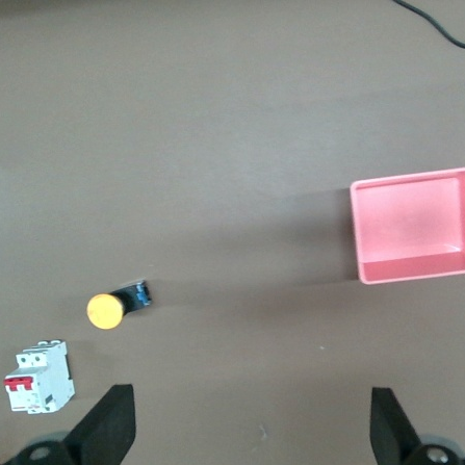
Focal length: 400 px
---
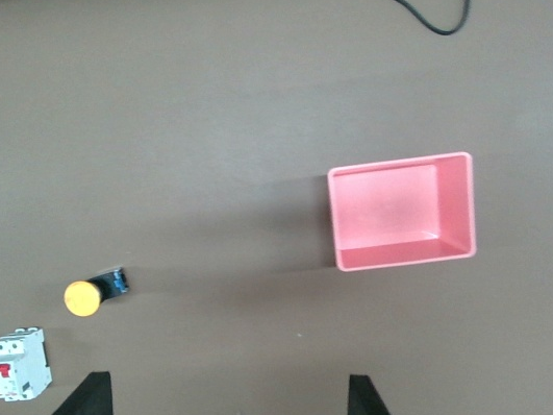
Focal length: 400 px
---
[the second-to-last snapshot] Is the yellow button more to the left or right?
Left.
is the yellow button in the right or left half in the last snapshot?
Left.
